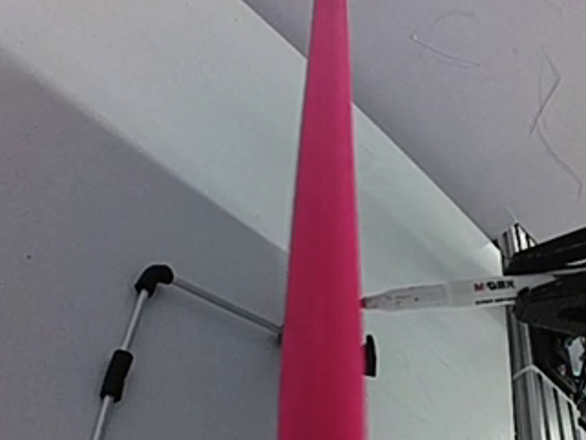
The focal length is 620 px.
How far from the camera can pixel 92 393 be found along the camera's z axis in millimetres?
282

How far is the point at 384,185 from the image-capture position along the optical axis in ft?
2.227

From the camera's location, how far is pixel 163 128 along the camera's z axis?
0.465 metres

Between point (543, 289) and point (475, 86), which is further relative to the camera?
point (475, 86)

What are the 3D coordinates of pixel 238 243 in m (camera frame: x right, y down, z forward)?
(-0.038, 0.016, 0.435)

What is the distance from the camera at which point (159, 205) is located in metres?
0.407

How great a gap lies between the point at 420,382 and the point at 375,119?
43.7 cm

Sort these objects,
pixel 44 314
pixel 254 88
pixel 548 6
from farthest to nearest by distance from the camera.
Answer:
1. pixel 548 6
2. pixel 254 88
3. pixel 44 314

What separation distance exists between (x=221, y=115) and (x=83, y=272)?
25.0 cm

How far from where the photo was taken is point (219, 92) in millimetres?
567

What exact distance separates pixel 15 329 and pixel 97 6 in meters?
0.347

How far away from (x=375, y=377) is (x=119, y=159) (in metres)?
0.236

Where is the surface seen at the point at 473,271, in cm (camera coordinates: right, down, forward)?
(20.9, 5.8, 69.8)

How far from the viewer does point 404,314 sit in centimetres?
52.3

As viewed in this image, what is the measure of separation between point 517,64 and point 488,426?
46.3 centimetres

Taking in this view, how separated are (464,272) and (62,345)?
496 mm

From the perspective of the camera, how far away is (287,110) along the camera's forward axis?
2.092 ft

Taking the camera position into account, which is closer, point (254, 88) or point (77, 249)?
point (77, 249)

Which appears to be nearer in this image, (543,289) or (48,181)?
(543,289)

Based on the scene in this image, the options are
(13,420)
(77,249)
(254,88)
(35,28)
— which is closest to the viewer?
(13,420)

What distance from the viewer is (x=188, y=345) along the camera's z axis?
0.344 meters

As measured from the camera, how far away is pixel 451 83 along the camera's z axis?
0.774 meters

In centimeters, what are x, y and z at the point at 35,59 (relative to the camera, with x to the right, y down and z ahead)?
(-18.6, -11.7, 41.4)
